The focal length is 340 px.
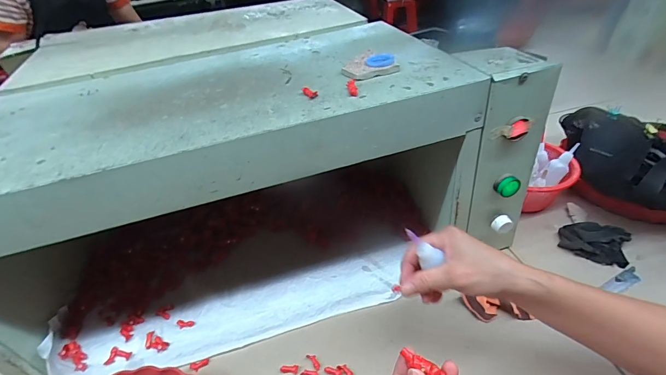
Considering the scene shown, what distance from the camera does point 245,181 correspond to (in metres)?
0.34

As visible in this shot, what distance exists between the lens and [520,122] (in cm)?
37.9

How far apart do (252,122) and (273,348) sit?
29.8cm

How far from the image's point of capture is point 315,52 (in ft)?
1.56

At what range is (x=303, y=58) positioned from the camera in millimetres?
467

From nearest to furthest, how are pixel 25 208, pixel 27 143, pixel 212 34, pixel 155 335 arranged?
pixel 25 208, pixel 27 143, pixel 155 335, pixel 212 34

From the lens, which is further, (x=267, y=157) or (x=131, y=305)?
(x=131, y=305)

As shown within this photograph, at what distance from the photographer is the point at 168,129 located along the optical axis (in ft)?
1.09

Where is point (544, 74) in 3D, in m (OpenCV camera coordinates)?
(0.221, -0.118, 0.357)

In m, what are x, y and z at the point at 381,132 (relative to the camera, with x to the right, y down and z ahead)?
(0.049, -0.055, 0.346)

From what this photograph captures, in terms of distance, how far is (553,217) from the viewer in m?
0.57

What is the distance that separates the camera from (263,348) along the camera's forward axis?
447 mm

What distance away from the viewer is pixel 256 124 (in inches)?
12.67

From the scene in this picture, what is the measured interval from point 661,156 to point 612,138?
10.0 cm

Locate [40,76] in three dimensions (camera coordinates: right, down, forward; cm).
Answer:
(-46.1, -17.6, 54.1)

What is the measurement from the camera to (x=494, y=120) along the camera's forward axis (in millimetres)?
378

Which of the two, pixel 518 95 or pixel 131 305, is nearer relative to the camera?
pixel 518 95

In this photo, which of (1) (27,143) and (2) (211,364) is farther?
(2) (211,364)

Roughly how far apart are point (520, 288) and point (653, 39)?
47.31 inches

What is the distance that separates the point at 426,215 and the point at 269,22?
0.46m

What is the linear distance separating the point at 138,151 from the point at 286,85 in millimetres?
165

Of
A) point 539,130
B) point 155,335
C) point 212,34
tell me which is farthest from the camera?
point 212,34

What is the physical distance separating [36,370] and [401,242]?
1.650ft
